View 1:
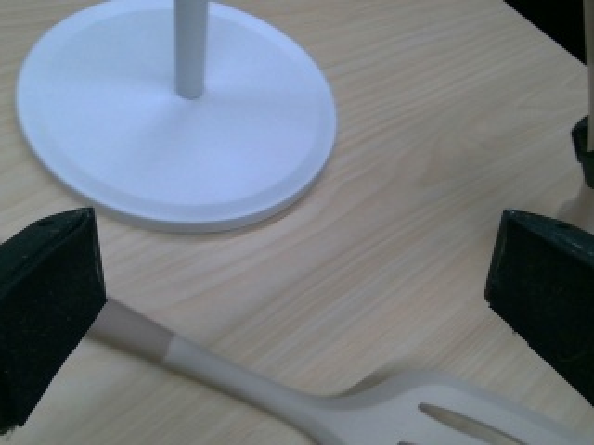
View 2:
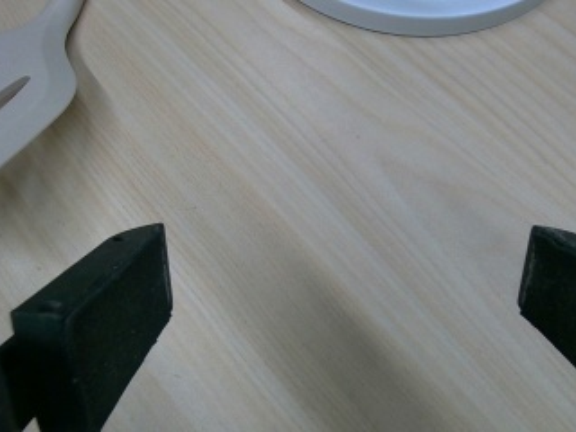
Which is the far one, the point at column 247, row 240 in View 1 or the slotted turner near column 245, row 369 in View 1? the point at column 247, row 240 in View 1
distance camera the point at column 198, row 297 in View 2 6.5 inches
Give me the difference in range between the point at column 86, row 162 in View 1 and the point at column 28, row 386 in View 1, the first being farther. 6.1 inches
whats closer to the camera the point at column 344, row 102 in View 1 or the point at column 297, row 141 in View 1 the point at column 297, row 141 in View 1
